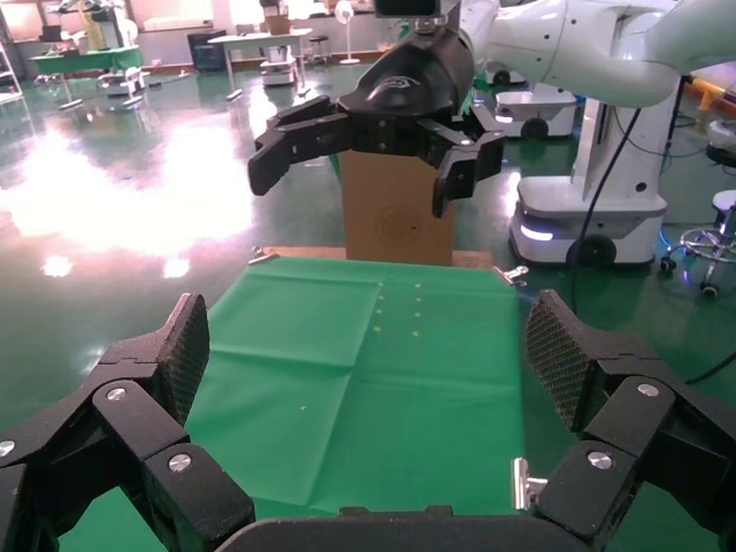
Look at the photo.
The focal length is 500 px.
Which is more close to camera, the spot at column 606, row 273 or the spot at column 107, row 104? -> Pretty sure it's the spot at column 606, row 273.
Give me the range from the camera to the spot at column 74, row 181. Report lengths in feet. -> I'd estimate 10.8 feet.
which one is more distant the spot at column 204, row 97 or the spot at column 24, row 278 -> The spot at column 204, row 97 lies farther out.
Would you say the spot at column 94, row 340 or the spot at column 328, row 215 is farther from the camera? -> The farther one is the spot at column 328, row 215.
